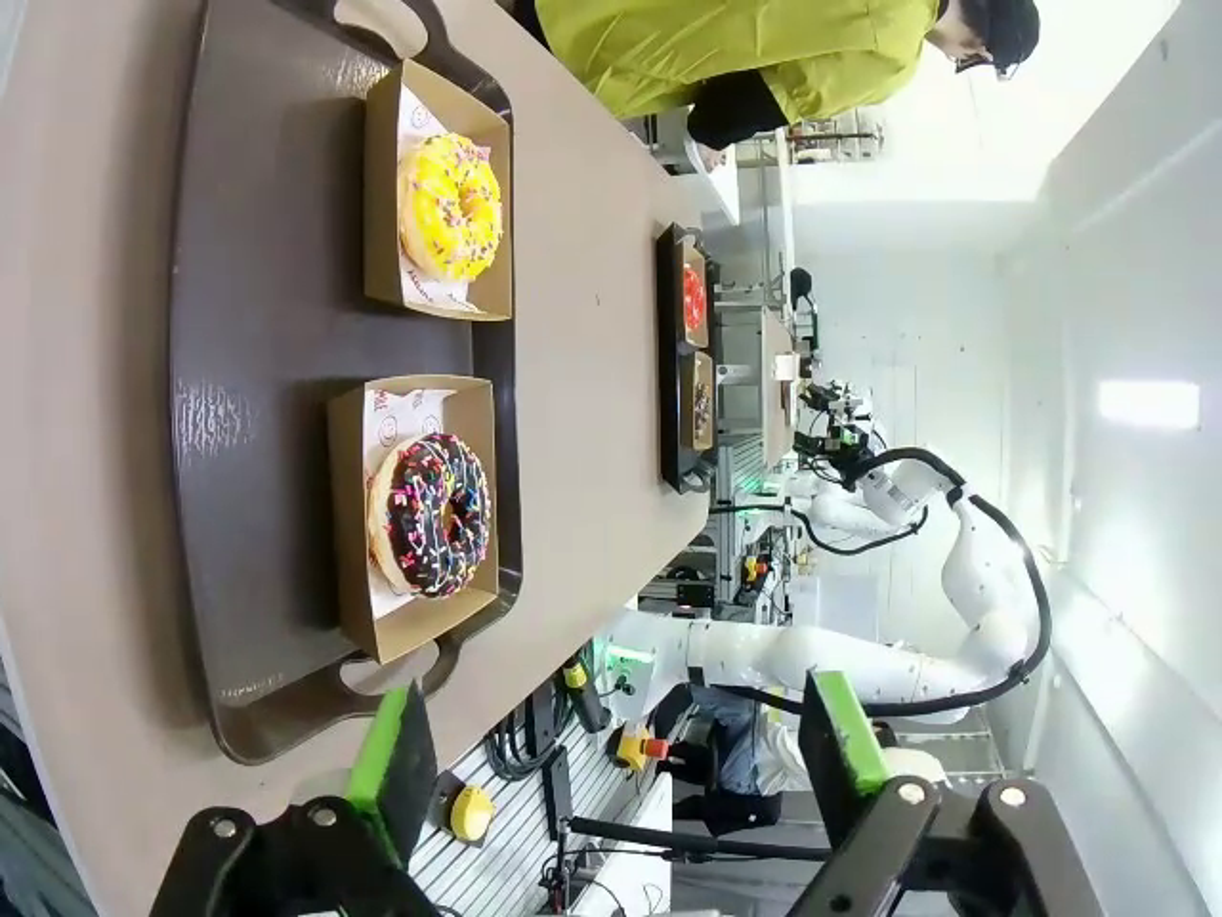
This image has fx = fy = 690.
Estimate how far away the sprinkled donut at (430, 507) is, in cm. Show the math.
Physical span ≈ 9.0 cm
Edges: (428, 434), (428, 597)
Span in pixels = 597 - 434 = 163 px
Depth = focal length * physical span / span in pixels = 690 * 9.0 / 163 = 38.1 cm
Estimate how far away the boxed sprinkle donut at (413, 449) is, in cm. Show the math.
Physical span ≈ 14.9 cm
Edges: (409, 376), (418, 645)
Span in pixels = sqrt((418 - 409)^2 + (645 - 376)^2) = 269 px
Depth = focal length * physical span / span in pixels = 690 * 14.9 / 269 = 38.2 cm
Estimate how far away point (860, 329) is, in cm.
464.4
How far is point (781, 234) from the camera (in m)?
4.04
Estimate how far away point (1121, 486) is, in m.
2.72
